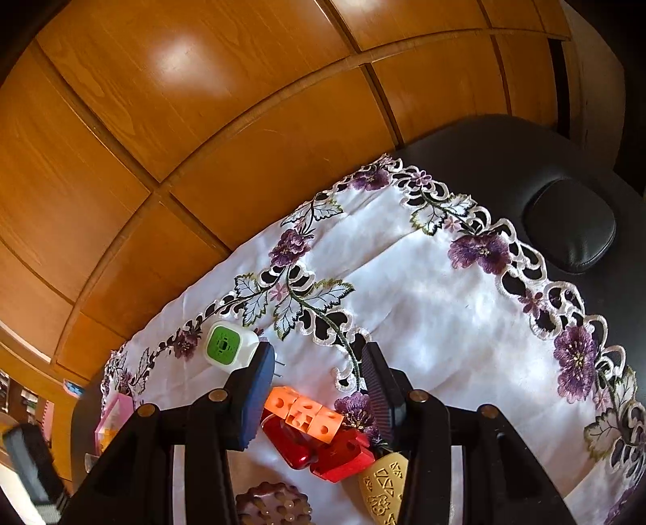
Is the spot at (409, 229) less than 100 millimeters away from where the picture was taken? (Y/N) N
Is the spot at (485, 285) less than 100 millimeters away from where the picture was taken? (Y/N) N
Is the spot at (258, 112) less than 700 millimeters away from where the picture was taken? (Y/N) Y
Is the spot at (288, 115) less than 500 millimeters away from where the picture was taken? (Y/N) Y
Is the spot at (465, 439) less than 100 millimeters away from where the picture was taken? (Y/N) Y
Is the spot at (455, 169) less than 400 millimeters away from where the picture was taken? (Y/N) Y
